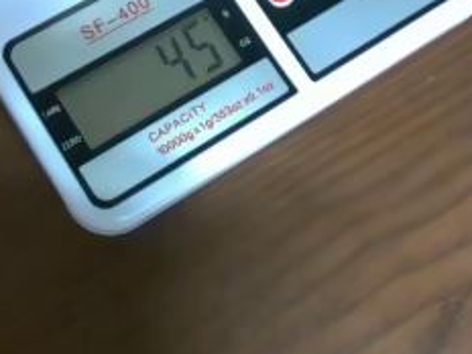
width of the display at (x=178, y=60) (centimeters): 2
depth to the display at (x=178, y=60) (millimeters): 191
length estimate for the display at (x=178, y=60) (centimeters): 5
